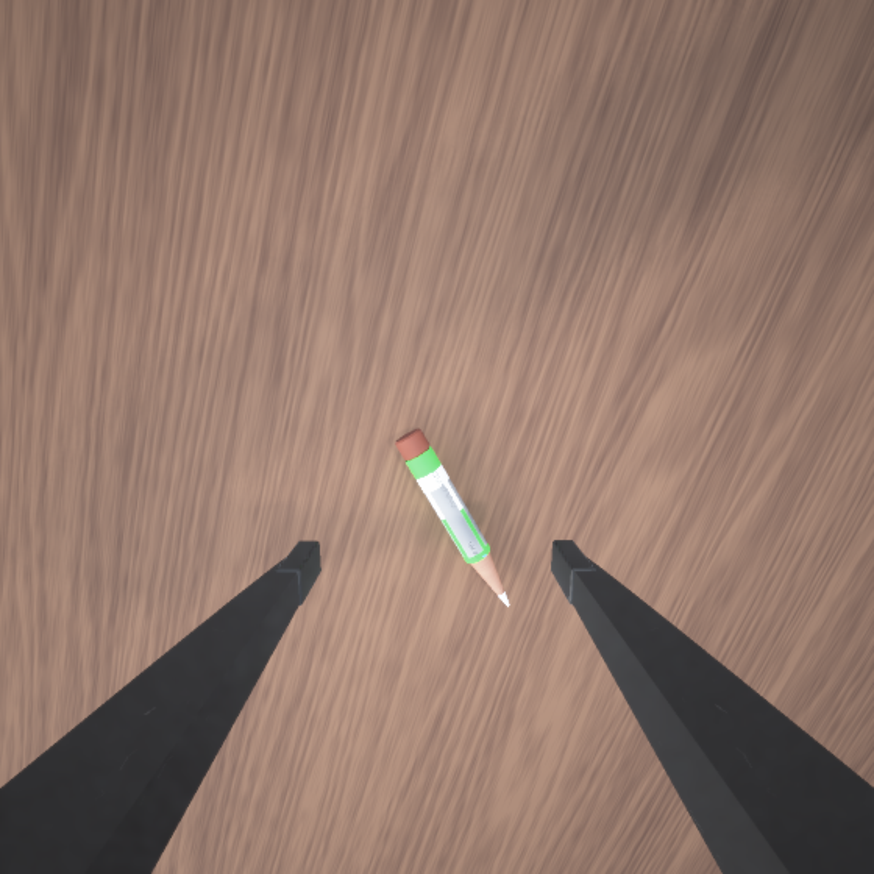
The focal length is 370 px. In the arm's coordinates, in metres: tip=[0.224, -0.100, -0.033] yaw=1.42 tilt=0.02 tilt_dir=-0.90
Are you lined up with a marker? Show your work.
Marker: at (450, 506)
Going straight down, the gripper lands at: (437, 512)
Offset right in the picture ≈ 0.007 m
Offset up in the picture ≈ 0.005 m
Picture right, in the arm's axes = (cos(yaw), sin(yaw)) = (cos(1.42), sin(1.42)) = (0.150, 0.989)
Picture up, in the arm's axes = (-sin(yaw), cos(yaw)) = (-0.989, 0.150)
Move = offset right × picture right + offset up × picture up = 0.007 × (0.150, 0.989) + 0.005 × (-0.989, 0.150) = (-0.004, 0.008) m
Target = tip + move = (0.224, -0.100) + (-0.004, 0.008) = (0.220, -0.092) m
Distance to move = √((-0.004)² + 0.008²) = 0.009 m
Lined up (within 0.02 m)? 0.009 < 0.02, so yes
